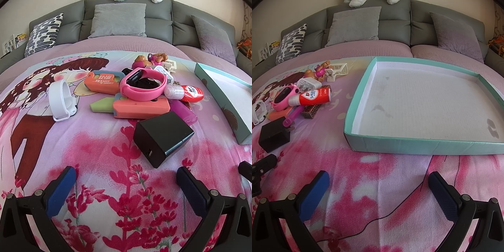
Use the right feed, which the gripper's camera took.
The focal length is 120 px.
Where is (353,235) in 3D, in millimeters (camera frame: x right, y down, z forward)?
(-21, 91, 67)

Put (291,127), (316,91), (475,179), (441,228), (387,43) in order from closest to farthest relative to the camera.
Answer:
(441,228), (475,179), (291,127), (316,91), (387,43)

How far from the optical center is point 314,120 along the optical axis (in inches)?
6.53

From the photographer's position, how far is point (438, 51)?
473 mm

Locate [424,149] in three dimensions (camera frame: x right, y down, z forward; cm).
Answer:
(4.4, 2.2, 10.6)

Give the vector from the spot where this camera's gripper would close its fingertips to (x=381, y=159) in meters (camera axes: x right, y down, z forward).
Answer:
(0.003, -0.014, -0.007)

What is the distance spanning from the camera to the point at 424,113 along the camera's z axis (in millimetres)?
156

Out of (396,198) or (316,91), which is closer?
(396,198)

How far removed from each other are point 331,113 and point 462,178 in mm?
194

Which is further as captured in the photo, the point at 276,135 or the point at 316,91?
the point at 316,91

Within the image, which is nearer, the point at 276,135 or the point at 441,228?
the point at 441,228

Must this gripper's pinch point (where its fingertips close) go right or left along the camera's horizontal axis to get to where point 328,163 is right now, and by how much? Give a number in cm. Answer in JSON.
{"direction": "left", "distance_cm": 5.5}

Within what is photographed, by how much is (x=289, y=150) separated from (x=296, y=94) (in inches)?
3.53

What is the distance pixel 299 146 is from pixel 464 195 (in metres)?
0.185

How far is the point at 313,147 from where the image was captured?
0.430 feet

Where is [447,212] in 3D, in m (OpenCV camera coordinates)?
(0.050, 0.060, 0.058)

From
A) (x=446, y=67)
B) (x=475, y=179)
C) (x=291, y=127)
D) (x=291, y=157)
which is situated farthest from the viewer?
(x=446, y=67)

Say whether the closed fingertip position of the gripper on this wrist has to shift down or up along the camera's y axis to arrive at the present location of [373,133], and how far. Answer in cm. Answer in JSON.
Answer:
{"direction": "up", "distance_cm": 3.9}

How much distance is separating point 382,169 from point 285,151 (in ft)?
0.446

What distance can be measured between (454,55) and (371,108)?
61.2 centimetres

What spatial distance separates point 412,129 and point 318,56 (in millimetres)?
630

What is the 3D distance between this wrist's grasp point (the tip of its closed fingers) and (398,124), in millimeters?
59

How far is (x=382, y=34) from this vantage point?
0.718 metres

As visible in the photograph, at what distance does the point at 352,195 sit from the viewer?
9.4 centimetres

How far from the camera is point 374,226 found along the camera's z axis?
0.073m

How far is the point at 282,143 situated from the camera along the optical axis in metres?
0.134

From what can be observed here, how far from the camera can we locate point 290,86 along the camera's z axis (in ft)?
0.570
